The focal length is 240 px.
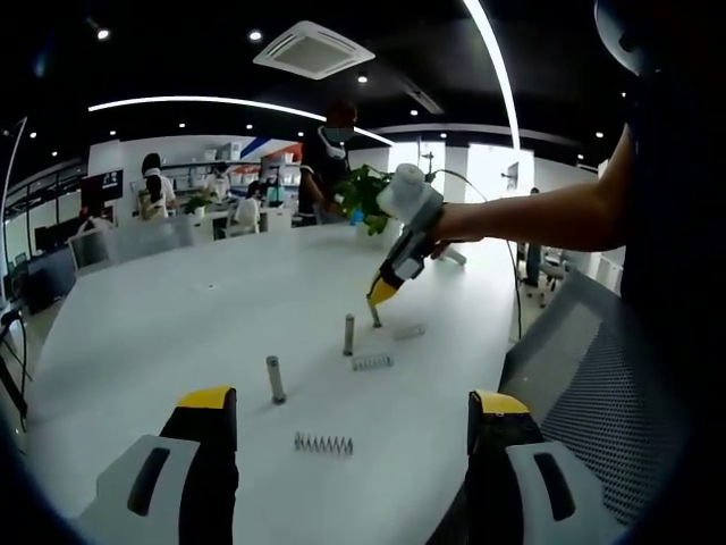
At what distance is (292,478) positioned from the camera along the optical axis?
14.4 centimetres

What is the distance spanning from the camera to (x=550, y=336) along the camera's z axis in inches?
9.42

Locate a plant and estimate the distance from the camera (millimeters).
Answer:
(363, 192), 853 millimeters

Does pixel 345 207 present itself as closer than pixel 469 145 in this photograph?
Yes

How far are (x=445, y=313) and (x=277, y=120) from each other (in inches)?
235.71

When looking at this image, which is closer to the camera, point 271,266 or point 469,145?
point 271,266

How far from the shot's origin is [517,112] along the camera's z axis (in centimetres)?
303.7

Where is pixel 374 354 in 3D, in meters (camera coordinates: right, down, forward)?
(0.022, 0.102, 0.322)

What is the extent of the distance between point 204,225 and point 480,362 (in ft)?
9.842

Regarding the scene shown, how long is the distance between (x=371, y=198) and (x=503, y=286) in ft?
1.798

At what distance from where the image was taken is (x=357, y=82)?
315.6cm

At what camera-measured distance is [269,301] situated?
45.8cm

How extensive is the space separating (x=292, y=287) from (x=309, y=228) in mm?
941

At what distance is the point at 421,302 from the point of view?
1.619ft

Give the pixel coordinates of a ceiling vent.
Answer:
(312,49)

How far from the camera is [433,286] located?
588mm

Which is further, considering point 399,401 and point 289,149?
point 289,149

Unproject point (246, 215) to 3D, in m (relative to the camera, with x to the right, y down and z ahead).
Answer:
(-1.368, -0.802, 2.620)

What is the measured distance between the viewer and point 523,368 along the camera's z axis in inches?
10.08
